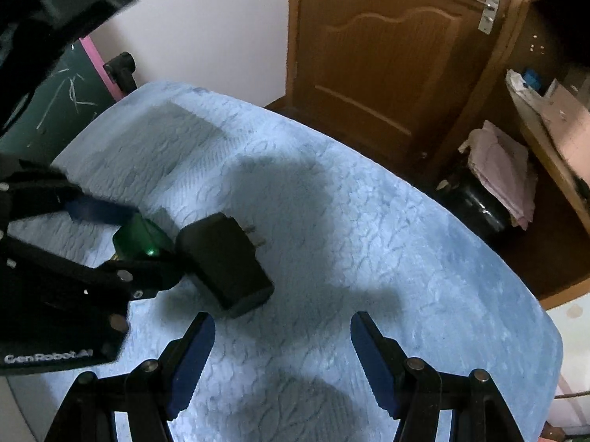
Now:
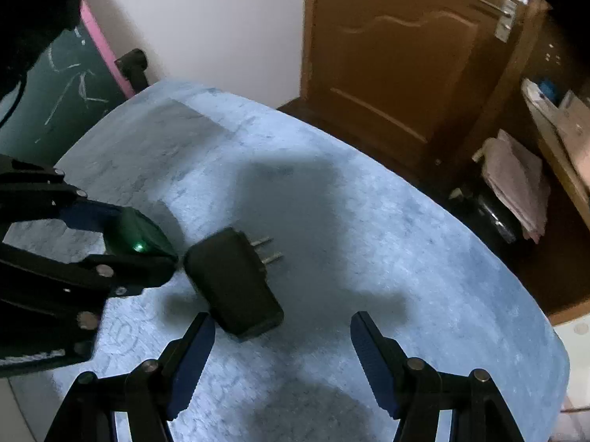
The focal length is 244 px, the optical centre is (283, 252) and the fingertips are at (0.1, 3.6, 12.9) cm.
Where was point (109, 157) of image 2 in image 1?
[102, 155]
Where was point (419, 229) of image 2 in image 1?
[397, 212]
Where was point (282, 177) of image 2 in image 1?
[264, 168]
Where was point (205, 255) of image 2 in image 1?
[193, 237]
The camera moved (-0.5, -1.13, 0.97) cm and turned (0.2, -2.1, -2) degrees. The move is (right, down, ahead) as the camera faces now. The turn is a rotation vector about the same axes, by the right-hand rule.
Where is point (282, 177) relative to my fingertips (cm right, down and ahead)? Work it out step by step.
Match in image 1: (264, 168)
Lens distortion: small
Without the rotation = (264, 168) rotated by (-0.2, 2.1, 2) degrees = (276, 169)
Parallax in y = 169 - 177 = -8 px, too small to triangulate
Depth ≈ 16.6 cm
Right of the camera ≈ -0.1 cm
Down from the camera ≈ -5.3 cm
Offset = (right, down, depth) - fingertips = (-0.1, -5.3, 16.6) - (0.1, 3.6, 12.9) = (-0.2, -8.9, 3.7) cm
Between the fingers? no
